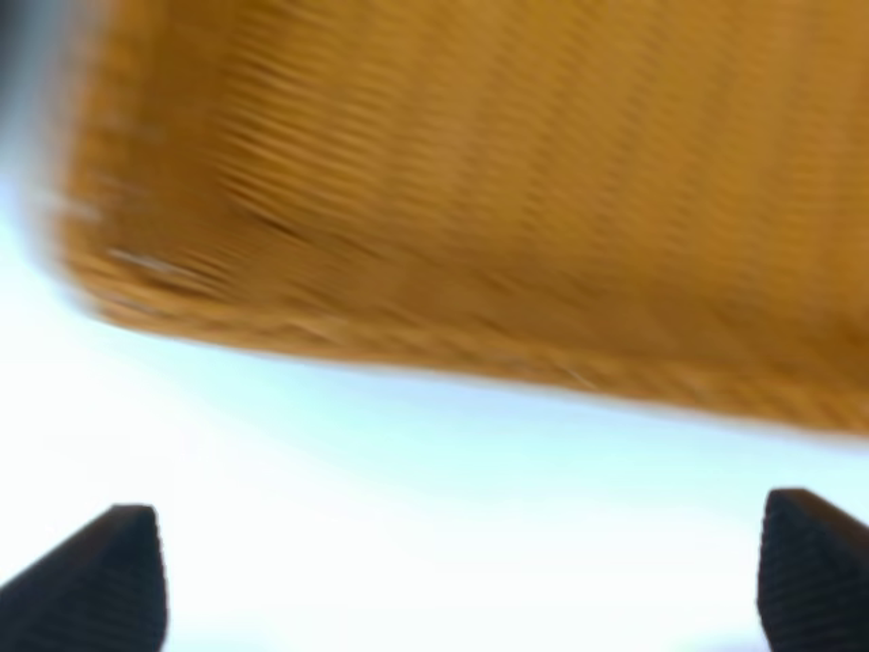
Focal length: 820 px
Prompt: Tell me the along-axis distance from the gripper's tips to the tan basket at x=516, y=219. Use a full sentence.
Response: The forward distance from the fingertips along the tool axis to the tan basket at x=516, y=219 is 17.2 cm.

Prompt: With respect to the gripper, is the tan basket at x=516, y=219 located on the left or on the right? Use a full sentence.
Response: To line up with the tan basket at x=516, y=219, the gripper must shift right.

